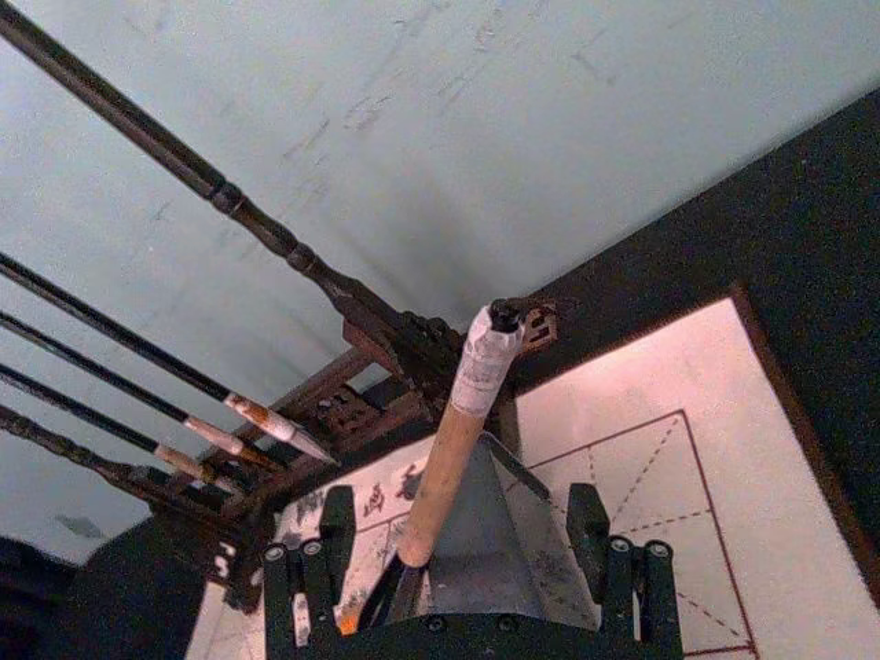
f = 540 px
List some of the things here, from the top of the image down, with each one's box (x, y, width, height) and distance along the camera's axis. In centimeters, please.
1. dark wooden brush rack: [0, 1, 557, 609], 36.2 cm
2. wooden stick: [397, 308, 125, 260], 15.2 cm

